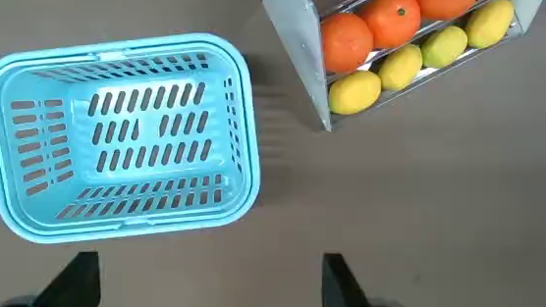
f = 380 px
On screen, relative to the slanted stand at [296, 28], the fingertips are lower.
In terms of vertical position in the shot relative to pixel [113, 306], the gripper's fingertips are further up.
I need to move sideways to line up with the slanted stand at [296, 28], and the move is 84 millimetres right.
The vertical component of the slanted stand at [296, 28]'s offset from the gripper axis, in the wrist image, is 146 millimetres up.
